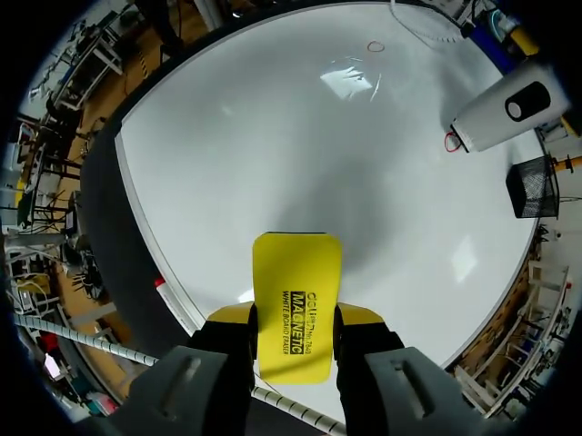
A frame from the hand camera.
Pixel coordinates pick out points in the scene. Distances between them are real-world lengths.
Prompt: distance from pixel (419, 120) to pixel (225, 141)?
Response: approximately 0.209 m

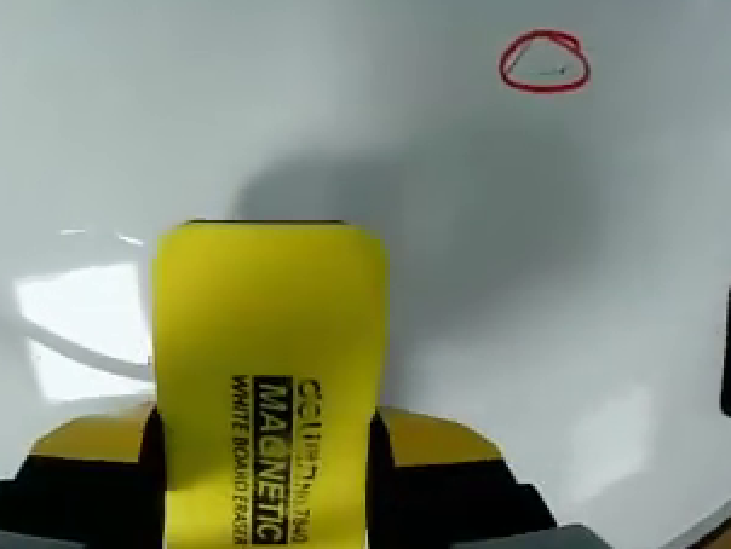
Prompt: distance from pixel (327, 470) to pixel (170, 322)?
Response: approximately 0.044 m

